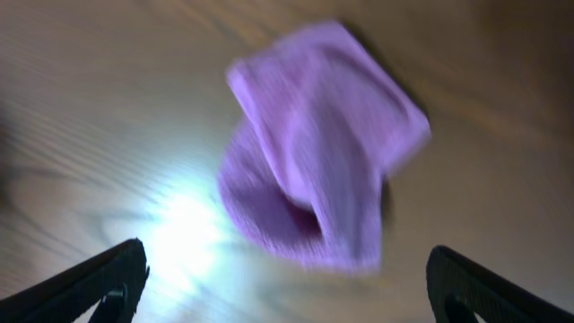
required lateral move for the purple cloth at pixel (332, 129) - Right
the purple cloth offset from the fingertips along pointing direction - 160 millimetres
